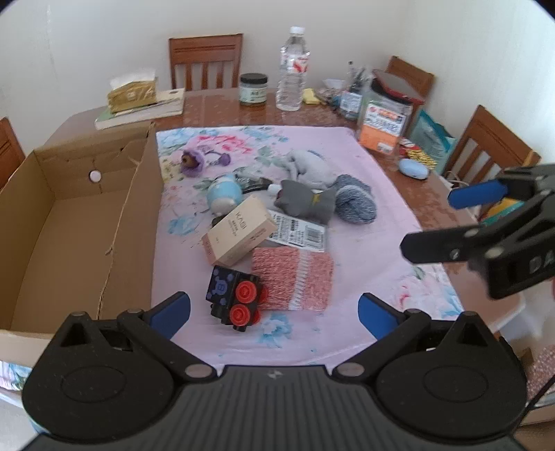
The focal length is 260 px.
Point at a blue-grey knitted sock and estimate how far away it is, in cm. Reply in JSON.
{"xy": [355, 205], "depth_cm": 31.6}
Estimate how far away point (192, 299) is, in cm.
25.1
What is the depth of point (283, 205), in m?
0.31
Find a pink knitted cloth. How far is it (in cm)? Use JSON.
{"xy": [295, 278], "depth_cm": 24.1}
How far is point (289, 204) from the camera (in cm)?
30.5
